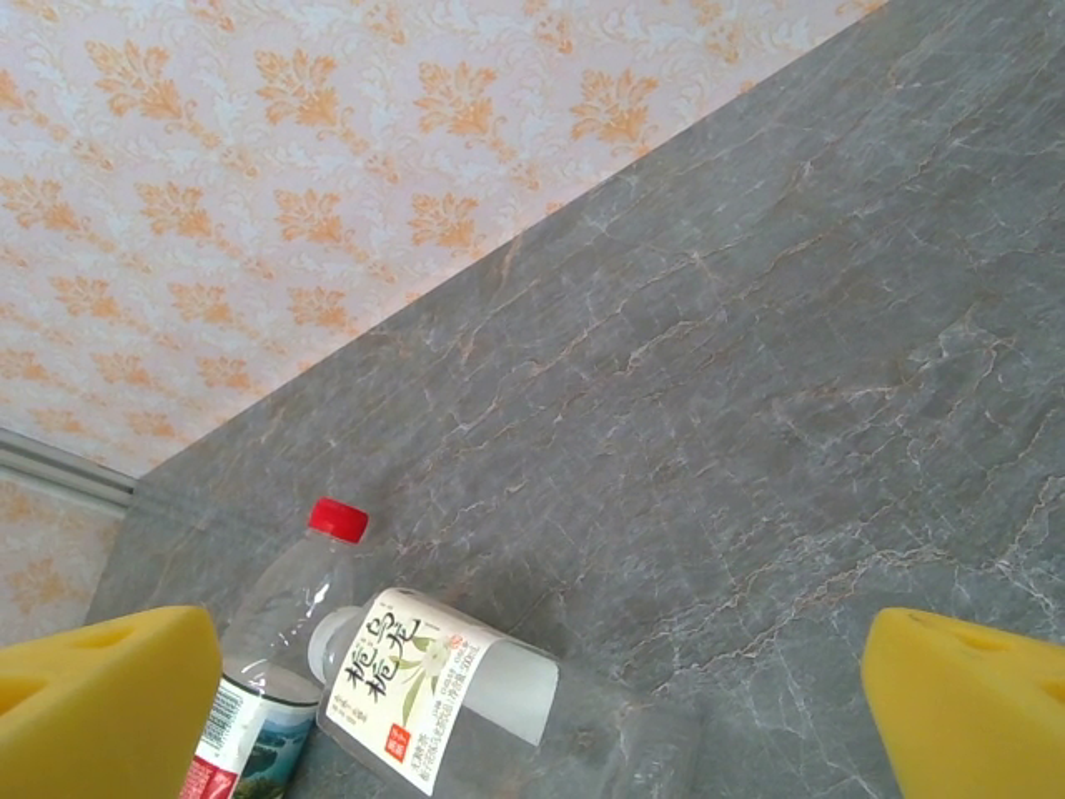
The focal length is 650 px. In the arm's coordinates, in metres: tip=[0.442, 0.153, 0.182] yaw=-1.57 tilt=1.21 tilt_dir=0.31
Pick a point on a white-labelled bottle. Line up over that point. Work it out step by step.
White-labelled bottle: pixel (611, 741)
Where the gripper would land: (880, 766)
Error right in the picture ≈ -0.093 m
Error up in the picture ≈ 0.015 m
Picture right, in the arm's axes = (cos(yaw), sin(yaw)) = (cos(-1.57), sin(-1.57)) = (0.001, -1.000)
Picture up, in the arm's axes = (-sin(yaw), cos(yaw)) = (1.000, 0.001)
Move = error right · picture right + error up · picture up = -0.093 · (0.001, -1.000) + 0.015 · (1.000, 0.001) = (0.015, 0.093) m
Target = tip + move = (0.442, 0.153) + (0.015, 0.093) = (0.457, 0.246) m
Length of the move = √(0.015² + 0.093²) = 0.094 m
Lined up before the move (within 0.02 m)? 0.094 ≥ 0.02, so no
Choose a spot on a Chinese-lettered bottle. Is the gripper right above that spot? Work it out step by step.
Chinese-lettered bottle: pixel (260, 719)
Where the gripper would land: (880, 766)
Error right in the picture ≈ -0.268 m
Error up in the picture ≈ 0.035 m
Picture right, in the arm's axes = (cos(yaw), sin(yaw)) = (cos(-1.57), sin(-1.57)) = (0.001, -1.000)
Picture up, in the arm's axes = (-sin(yaw), cos(yaw)) = (1.000, 0.001)
Move = error right · picture right + error up · picture up = -0.268 · (0.001, -1.000) + 0.035 · (1.000, 0.001) = (0.035, 0.268) m
Target = tip + move = (0.442, 0.153) + (0.035, 0.268) = (0.477, 0.421) m
Length of the move = √(0.035² + 0.268²) = 0.270 m
Lined up (within 0.02 m)? 0.270 ≥ 0.02, so no
